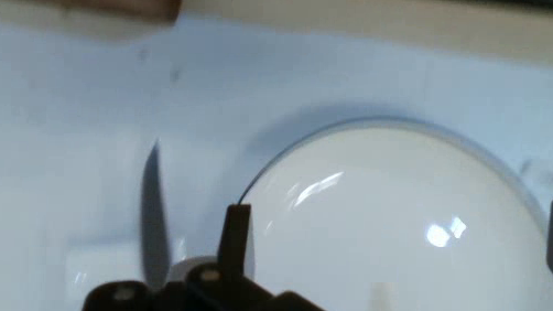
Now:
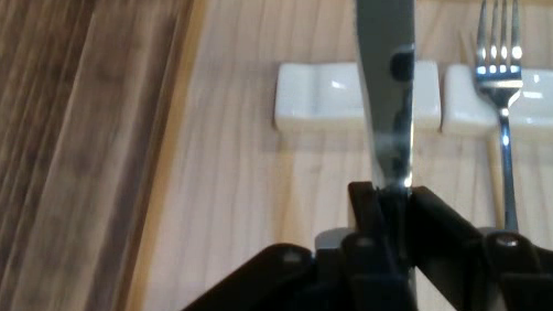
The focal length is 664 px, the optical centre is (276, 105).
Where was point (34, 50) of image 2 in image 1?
out of view
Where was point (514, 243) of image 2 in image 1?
on the gripper
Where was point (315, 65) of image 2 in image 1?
out of view
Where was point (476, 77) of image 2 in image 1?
out of view
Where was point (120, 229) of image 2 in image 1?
out of view
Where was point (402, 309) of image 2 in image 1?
on the gripper
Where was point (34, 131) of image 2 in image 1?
out of view
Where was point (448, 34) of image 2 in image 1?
out of view
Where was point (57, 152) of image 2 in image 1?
out of view
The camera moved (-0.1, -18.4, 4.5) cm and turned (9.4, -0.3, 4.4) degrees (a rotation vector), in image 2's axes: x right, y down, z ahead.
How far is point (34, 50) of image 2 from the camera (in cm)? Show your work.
Match in image 1: out of view, so can't triangulate
Depth by eye ≈ 36.1 cm
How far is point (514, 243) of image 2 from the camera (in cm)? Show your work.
Match in image 1: it moves with the camera, so can't triangulate
Depth by eye ≈ 13.3 cm
